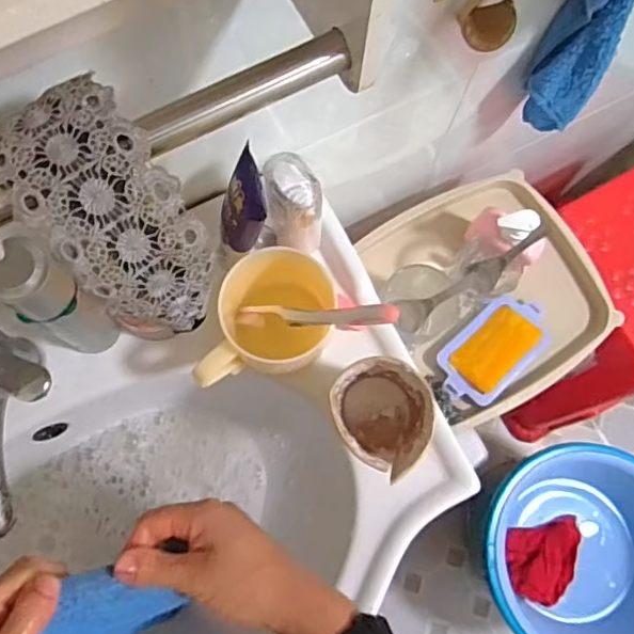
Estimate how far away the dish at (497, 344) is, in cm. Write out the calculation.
Edge pixels: (448, 392), (537, 307)
True size ≈ 14.3 cm
Size in pixels = √((537 − 448)² + (392 − 307)²) = 123 px
Focal length ≈ 620 px
Distance from the camera = focal length × true size / size in pixels = 620 × 14.3 / 123 = 72.1 cm
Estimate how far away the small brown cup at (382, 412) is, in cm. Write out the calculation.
Edge pixels: (390, 357), (390, 483)
True size ≈ 9.5 cm
Size in pixels = 483 − 357 = 126 px
Distance from the camera = focal length × true size / size in pixels = 620 × 9.5 / 126 = 46.7 cm
